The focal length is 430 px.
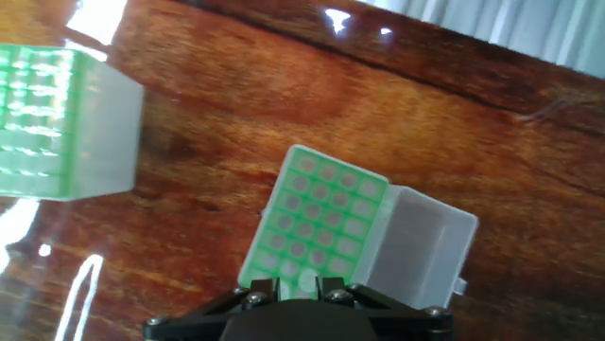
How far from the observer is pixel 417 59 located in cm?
47.9

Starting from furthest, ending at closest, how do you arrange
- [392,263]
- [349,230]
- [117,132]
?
1. [392,263]
2. [117,132]
3. [349,230]

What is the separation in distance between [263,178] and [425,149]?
186mm

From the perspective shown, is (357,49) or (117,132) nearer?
(117,132)

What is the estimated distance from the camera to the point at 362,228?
34.7 centimetres

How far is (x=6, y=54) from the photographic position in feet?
1.141

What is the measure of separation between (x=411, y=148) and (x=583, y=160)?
7.50 inches

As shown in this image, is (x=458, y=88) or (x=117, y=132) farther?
(x=458, y=88)

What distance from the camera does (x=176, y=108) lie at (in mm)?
483

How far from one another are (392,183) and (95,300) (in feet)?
1.186

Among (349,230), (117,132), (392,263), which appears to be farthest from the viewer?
(392,263)

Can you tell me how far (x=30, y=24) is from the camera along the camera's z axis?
485mm

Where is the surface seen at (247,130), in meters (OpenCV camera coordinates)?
(-0.066, -0.041, 0.483)

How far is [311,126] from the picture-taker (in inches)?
18.94

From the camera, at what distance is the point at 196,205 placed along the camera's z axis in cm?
48.4

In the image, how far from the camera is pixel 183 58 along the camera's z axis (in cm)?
48.3

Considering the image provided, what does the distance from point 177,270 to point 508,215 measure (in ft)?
1.236

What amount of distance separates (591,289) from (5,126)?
601mm

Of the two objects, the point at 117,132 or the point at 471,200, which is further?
the point at 471,200

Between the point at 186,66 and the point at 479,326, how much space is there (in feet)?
1.439

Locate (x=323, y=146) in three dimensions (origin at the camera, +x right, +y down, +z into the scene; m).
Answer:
(0.021, -0.023, 0.481)

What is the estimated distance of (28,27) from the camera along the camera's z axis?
1.590ft

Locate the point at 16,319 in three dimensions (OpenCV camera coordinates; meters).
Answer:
(-0.331, 0.175, 0.489)
